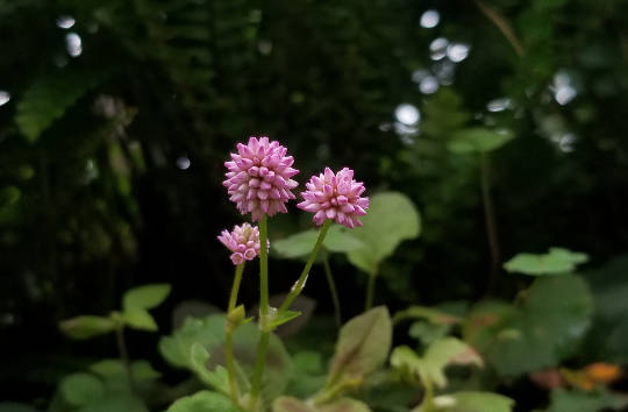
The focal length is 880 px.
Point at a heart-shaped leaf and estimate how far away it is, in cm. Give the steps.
Position in the image: (384, 229)
Opposite edges: (357, 267), (407, 197)
Span in pixels = √((407 − 357)² + (267 − 197)²) = 86 px
True span ≈ 1.7 cm
Depth = focal length × true span ÷ span in pixels = 880 × 1.7 ÷ 86 = 17.4 cm
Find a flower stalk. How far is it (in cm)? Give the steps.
Position in the image: (230, 333)
Opposite edges: (232, 399), (238, 264)
Span in pixels = √((238 − 232)² + (399 − 264)²) = 135 px
True span ≈ 1.9 cm
Depth = focal length × true span ÷ span in pixels = 880 × 1.9 ÷ 135 = 12.4 cm
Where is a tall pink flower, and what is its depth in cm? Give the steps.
Position in the image: (261, 178)
Opposite edges: (258, 220), (261, 137)
Span in pixels = √((261 − 258)² + (220 − 137)²) = 83 px
True span ≈ 1.0 cm
Depth = focal length × true span ÷ span in pixels = 880 × 1.0 ÷ 83 = 10.6 cm
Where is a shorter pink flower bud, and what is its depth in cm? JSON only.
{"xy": [242, 242], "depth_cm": 11.9}
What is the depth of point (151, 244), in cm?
19.5
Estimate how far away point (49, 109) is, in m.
0.160
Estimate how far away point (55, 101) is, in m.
0.162
